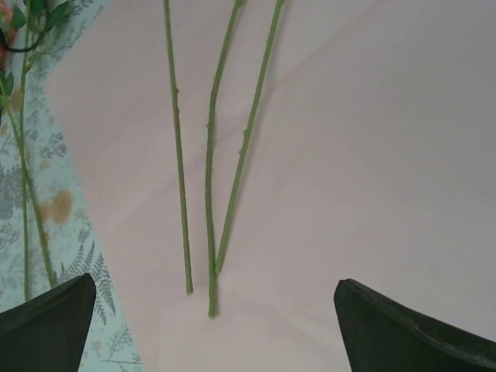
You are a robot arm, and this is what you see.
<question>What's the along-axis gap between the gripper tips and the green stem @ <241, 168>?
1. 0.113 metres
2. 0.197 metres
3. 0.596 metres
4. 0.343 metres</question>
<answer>2</answer>
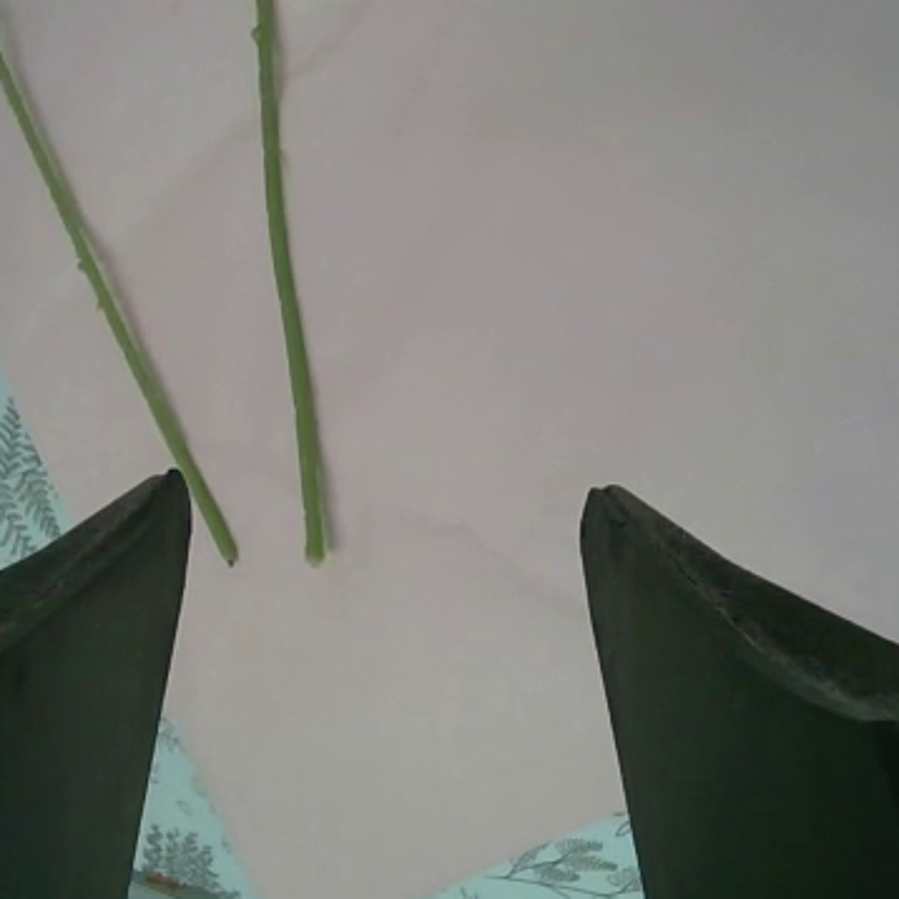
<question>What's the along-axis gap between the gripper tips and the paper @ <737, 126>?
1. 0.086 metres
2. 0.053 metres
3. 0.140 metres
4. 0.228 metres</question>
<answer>3</answer>
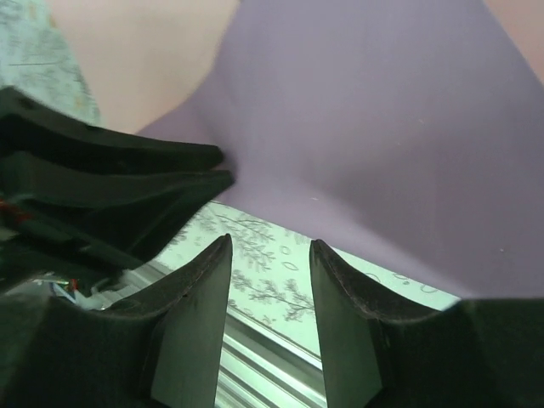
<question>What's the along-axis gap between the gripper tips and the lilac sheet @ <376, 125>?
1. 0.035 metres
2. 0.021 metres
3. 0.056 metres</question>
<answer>3</answer>
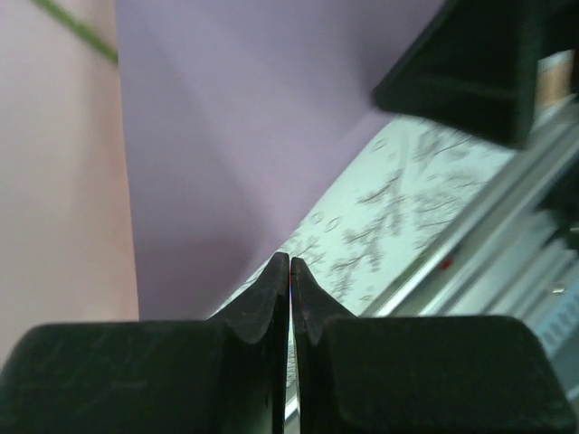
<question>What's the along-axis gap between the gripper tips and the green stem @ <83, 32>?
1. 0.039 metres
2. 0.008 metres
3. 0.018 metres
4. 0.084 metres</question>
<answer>4</answer>
